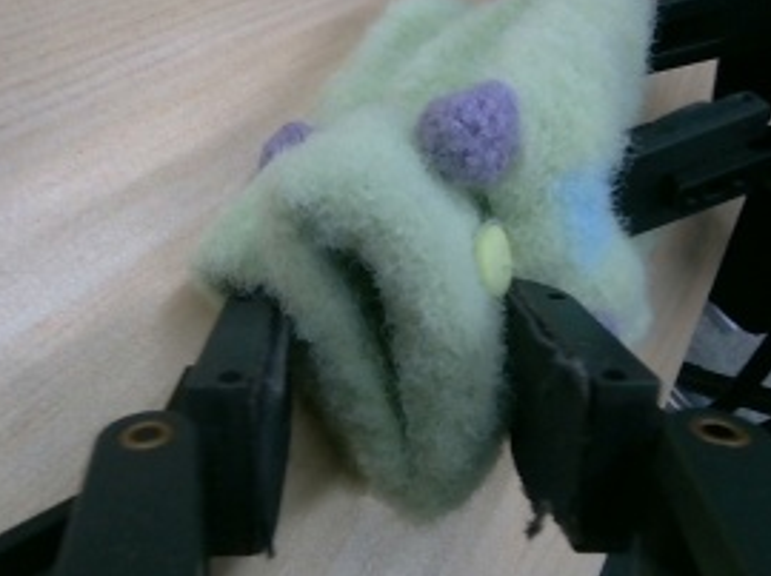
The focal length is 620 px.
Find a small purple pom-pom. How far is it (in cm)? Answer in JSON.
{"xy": [466, 135], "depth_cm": 9.4}
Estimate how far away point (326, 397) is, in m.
0.092
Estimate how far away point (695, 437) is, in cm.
6.4
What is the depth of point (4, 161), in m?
0.102
